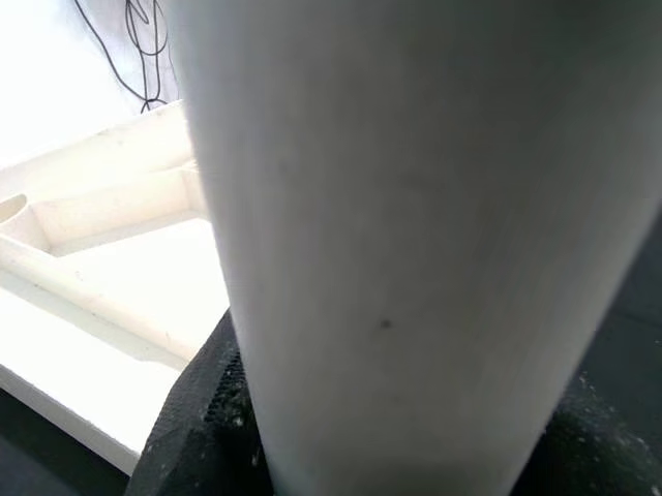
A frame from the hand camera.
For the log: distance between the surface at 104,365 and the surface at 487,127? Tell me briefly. The distance of the surface at 104,365 from the surface at 487,127 is about 19.9 centimeters.
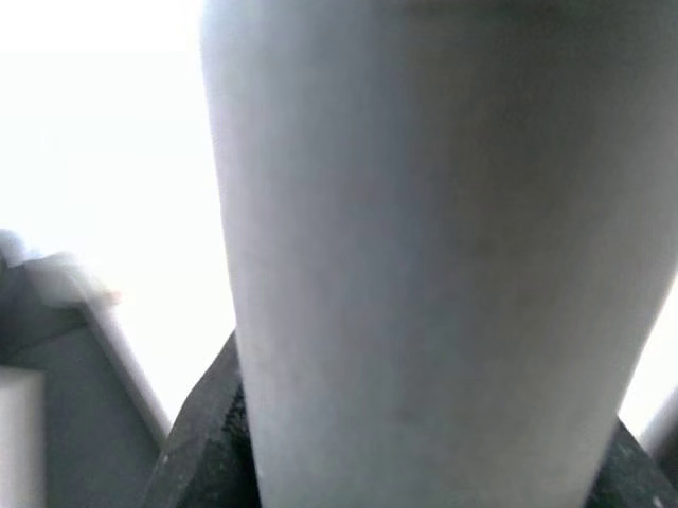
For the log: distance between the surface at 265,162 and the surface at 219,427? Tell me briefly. The distance of the surface at 265,162 from the surface at 219,427 is about 3.9 centimeters.
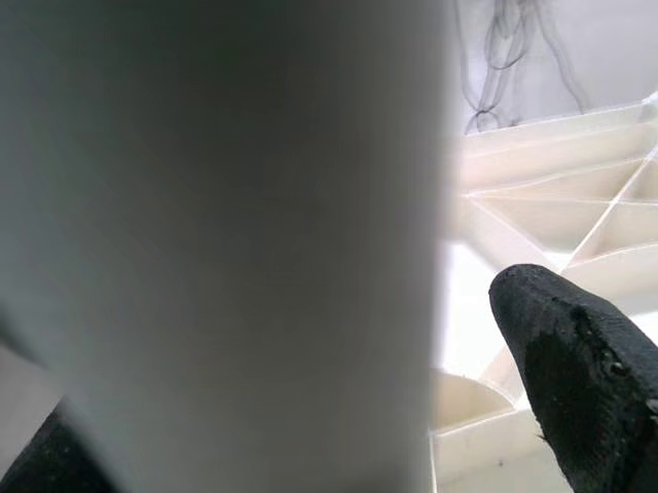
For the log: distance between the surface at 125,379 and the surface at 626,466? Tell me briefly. The distance of the surface at 125,379 from the surface at 626,466 is about 7.6 centimeters.
